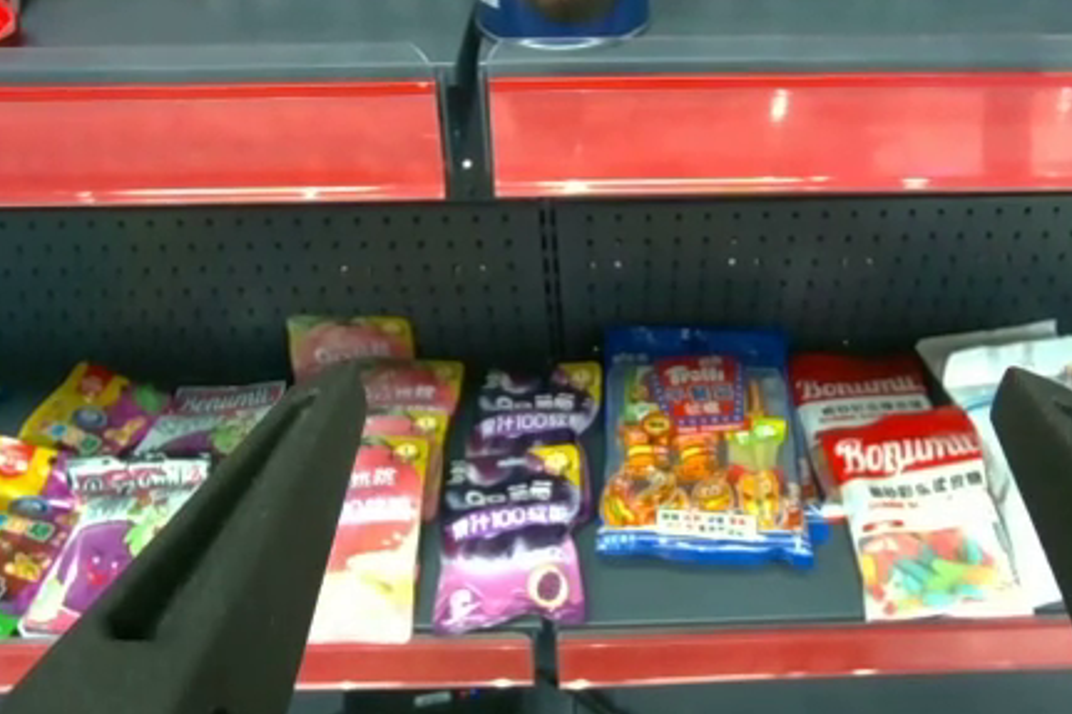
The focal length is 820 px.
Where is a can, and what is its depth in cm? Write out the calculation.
Pixel: (583, 18)
Opposite edges: (478, 7), (647, 7)
Apparent span = 647 - 478 = 169 px
Physical span ≈ 6.0 cm
Depth = focal length × physical span / apparent span = 820 × 6.0 / 169 = 29.1 cm
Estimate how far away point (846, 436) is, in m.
0.655
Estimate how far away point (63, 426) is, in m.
0.701
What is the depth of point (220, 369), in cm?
76.5
